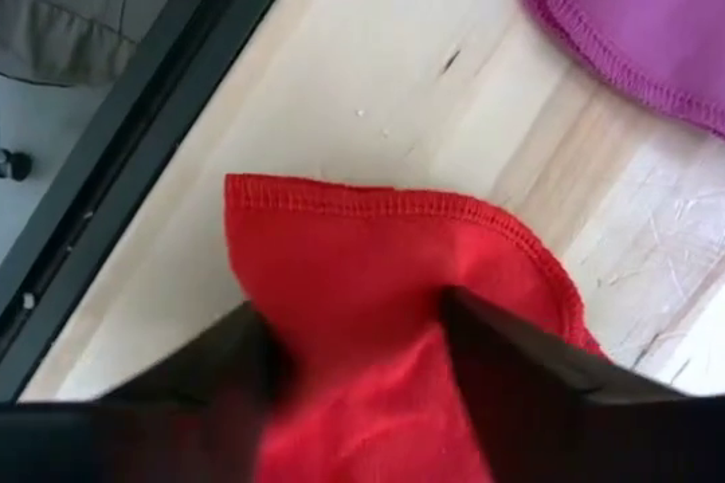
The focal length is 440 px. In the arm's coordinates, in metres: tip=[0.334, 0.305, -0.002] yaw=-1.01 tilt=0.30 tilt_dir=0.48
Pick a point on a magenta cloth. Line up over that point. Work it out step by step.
Magenta cloth: pixel (670, 48)
Where the gripper would land: (368, 312)
Gap right in the image ~ 0.071 m
Gap up in the image ~ 0.065 m
Image right, in the arm's axes = (cos(yaw), sin(yaw)) = (cos(-1.01), sin(-1.01)) = (0.532, -0.847)
Image up, in the arm's axes = (-sin(yaw), cos(yaw)) = (0.847, 0.532)
Move = gap right * image right + gap up * image up = 0.071 * (0.532, -0.847) + 0.065 * (0.847, 0.532) = (0.093, -0.026) m
Goal = tip + move = (0.334, 0.305) + (0.093, -0.026) = (0.427, 0.279) m
Distance to move = sqrt(0.093**2 + (-0.026)**2) = 0.097 m
Lined up before moving (within 0.02 m)? 0.097 >= 0.02, so no
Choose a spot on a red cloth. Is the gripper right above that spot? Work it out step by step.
Red cloth: pixel (348, 254)
Where the gripper would land: (368, 312)
Gap right in the image ~ -0.007 m
Gap up in the image ~ 0.016 m
Image right, in the arm's axes = (cos(yaw), sin(yaw)) = (cos(-1.01), sin(-1.01)) = (0.532, -0.847)
Image up, in the arm's axes = (-sin(yaw), cos(yaw)) = (0.847, 0.532)
Move = gap right * image right + gap up * image up = -0.007 * (0.532, -0.847) + 0.016 * (0.847, 0.532) = (0.010, 0.014) m
Goal = tip + move = (0.334, 0.305) + (0.010, 0.014) = (0.344, 0.319) m
Distance to move = sqrt(0.010**2 + 0.014**2) = 0.017 m
Lined up (within 0.02 m)? 0.017 < 0.02, so yes
